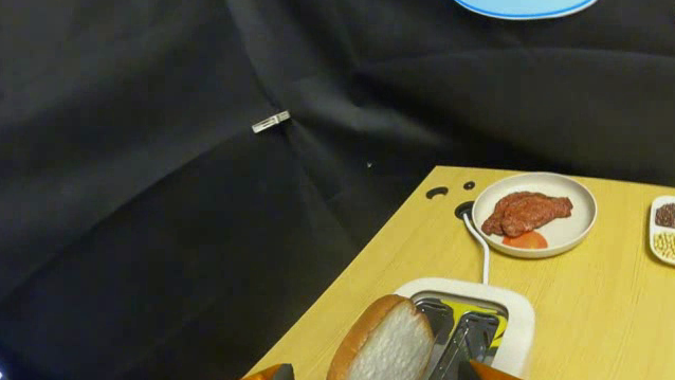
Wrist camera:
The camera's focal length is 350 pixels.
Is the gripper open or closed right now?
The gripper looks open, with its two orange-and-black tips set apart at the bottom edge.
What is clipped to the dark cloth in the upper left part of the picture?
A small pale clip, like a clothespin
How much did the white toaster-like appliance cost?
I can't tell its price from a photo.
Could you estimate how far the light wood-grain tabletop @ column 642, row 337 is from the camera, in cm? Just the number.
23.2
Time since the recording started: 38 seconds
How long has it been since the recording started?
38 seconds
